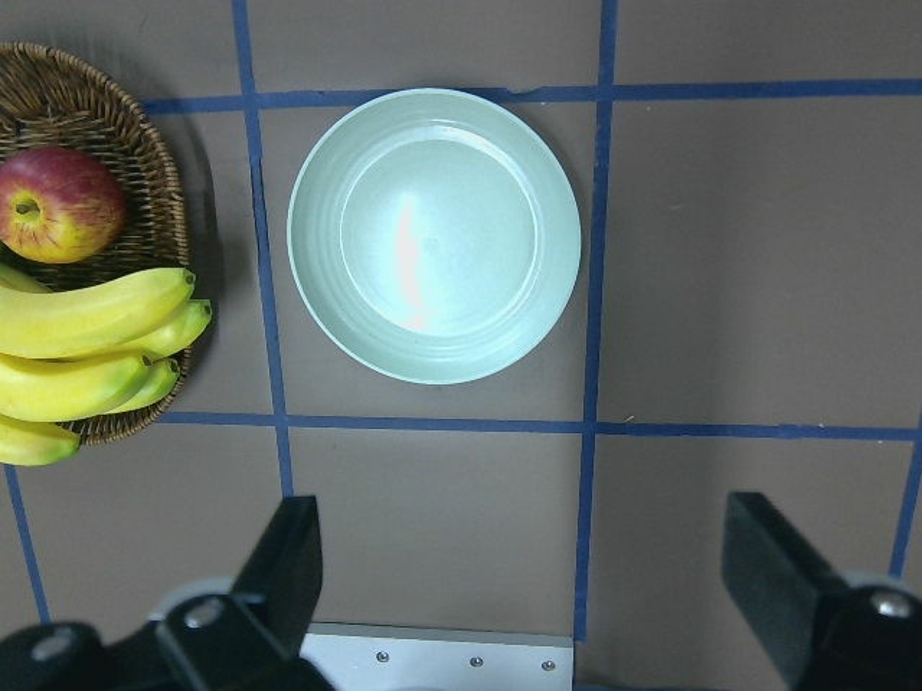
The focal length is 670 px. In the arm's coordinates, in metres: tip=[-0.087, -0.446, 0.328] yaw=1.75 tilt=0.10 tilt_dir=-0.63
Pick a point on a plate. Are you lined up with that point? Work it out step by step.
Plate: pixel (434, 216)
Where the gripper would land: (533, 273)
Offset right in the image ≈ -0.068 m
Offset up in the image ≈ 0.039 m
Image right, in the arm's axes = (cos(yaw), sin(yaw)) = (cos(1.75), sin(1.75)) = (-0.178, 0.984)
Image up, in the arm's axes = (-sin(yaw), cos(yaw)) = (-0.984, -0.178)
Move = offset right × image right + offset up × image up = -0.068 × (-0.178, 0.984) + 0.039 × (-0.984, -0.178) = (-0.026, -0.074) m
Target = tip + move = (-0.087, -0.446) + (-0.026, -0.074) = (-0.113, -0.520) m
Length of the move = √((-0.026)² + (-0.074)²) = 0.078 m
Lined up (within 0.02 m)? 0.078 ≥ 0.02, so no
